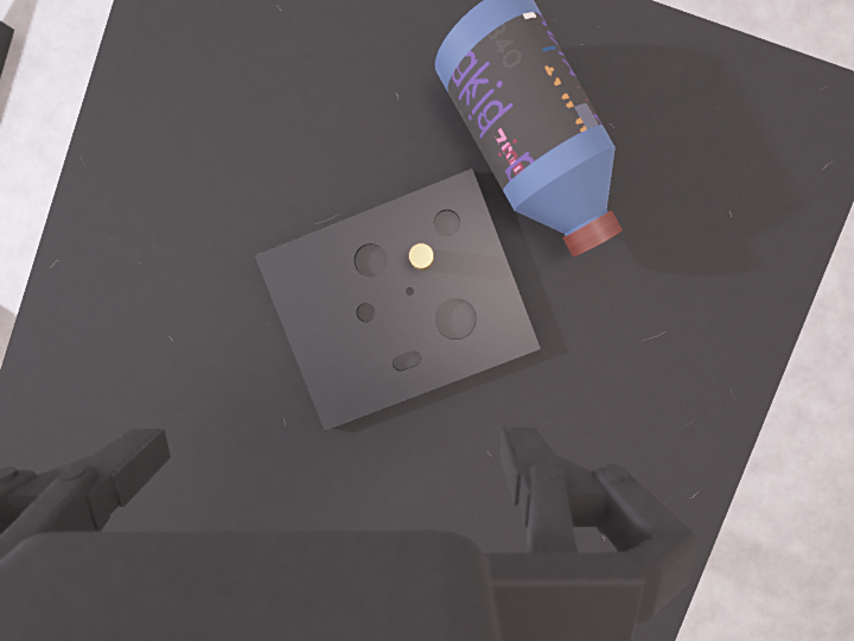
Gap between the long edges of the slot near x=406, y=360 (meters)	0.01
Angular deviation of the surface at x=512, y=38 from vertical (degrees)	89
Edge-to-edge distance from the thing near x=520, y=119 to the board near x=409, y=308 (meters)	0.01
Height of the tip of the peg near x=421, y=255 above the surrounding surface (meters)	0.02
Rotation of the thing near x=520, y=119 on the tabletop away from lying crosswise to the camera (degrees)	60
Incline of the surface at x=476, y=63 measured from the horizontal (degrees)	38
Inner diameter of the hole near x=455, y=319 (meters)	0.03
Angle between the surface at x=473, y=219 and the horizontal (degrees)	0
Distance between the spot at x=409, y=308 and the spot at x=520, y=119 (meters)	0.13
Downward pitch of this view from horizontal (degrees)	87
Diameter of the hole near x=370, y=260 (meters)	0.02
